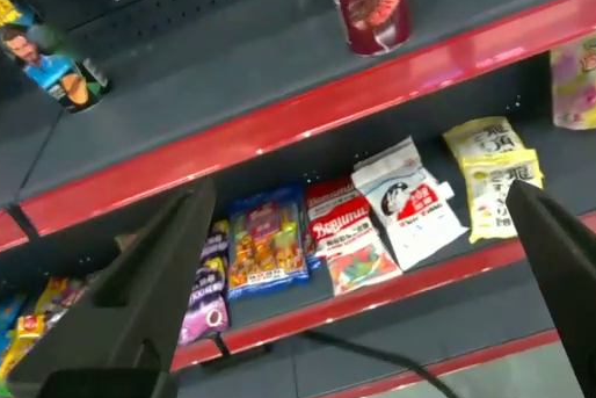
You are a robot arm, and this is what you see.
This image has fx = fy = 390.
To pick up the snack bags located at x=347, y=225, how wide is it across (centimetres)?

11.5cm

